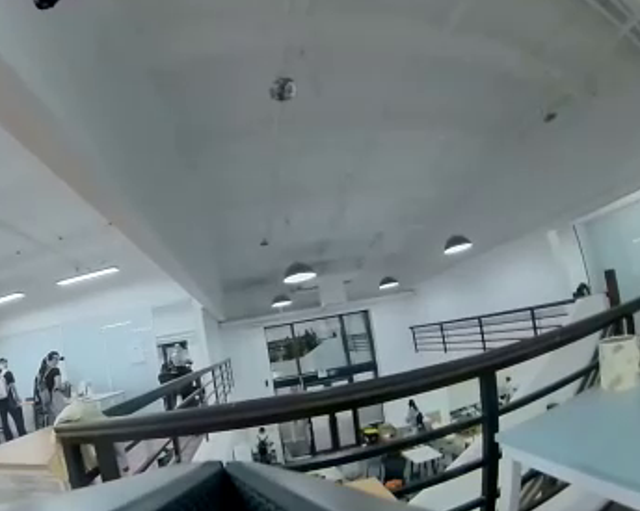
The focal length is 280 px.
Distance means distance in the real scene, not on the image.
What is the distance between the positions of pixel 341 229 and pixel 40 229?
535.2 centimetres

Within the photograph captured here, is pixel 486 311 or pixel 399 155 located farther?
pixel 486 311

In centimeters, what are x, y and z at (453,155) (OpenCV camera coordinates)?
(203.5, -154.1, 440.2)

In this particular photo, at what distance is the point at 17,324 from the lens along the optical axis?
3.36m

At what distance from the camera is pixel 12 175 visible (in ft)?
6.73

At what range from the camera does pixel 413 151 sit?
4.18 m

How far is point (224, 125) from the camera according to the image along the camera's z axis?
2883 millimetres

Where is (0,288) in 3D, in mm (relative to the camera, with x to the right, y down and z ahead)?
(-6156, 238, 3241)

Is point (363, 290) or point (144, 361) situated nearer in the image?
point (144, 361)

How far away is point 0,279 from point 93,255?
2292 millimetres

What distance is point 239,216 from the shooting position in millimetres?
4473

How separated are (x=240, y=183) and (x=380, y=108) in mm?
1966

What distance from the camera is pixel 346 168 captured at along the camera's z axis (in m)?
4.20

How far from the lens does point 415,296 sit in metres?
7.64

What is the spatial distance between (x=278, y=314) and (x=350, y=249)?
2.32 m

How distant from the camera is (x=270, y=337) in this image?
21.619ft

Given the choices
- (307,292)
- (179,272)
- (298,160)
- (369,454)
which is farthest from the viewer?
(307,292)

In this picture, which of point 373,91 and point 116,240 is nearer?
point 373,91

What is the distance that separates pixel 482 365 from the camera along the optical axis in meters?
0.95

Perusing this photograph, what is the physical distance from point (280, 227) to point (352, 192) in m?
1.36

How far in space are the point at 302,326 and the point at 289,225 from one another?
287.3 centimetres

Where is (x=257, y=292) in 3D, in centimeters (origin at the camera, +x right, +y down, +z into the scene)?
(-145.0, 86.0, 656.2)

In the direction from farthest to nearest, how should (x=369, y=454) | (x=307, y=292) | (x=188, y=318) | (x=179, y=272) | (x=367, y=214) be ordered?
(x=307, y=292) > (x=367, y=214) > (x=188, y=318) > (x=179, y=272) > (x=369, y=454)
